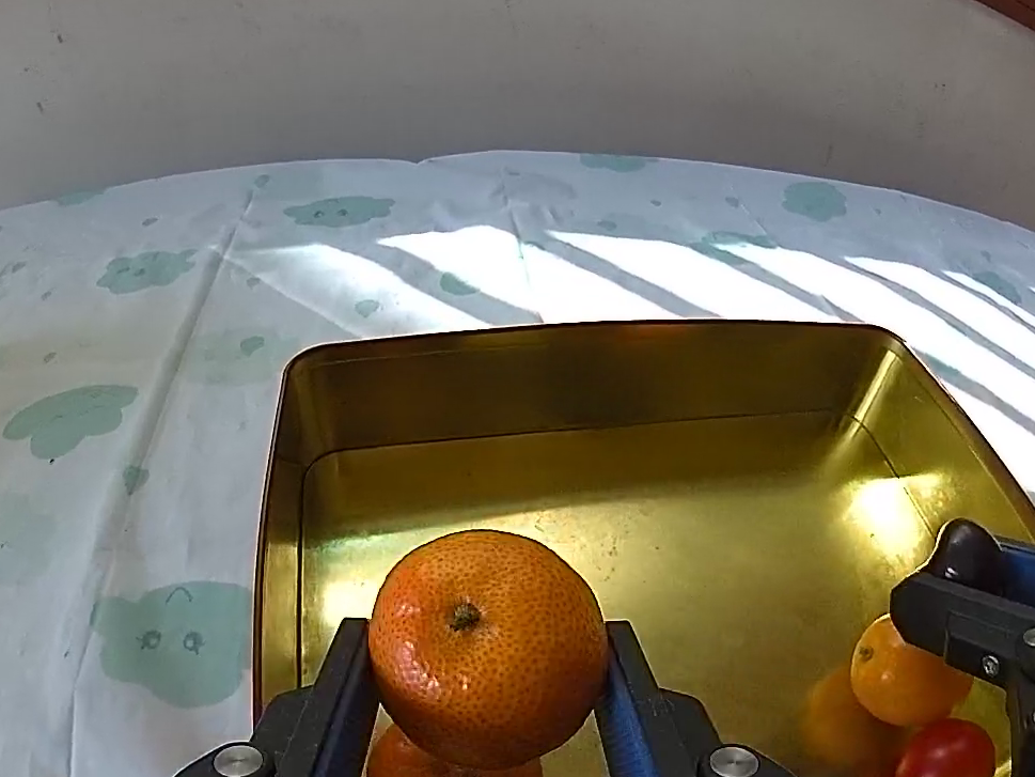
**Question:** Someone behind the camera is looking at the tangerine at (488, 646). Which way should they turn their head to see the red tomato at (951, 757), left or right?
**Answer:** Right.

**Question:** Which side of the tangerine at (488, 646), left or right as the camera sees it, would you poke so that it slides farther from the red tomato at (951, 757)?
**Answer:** Right.

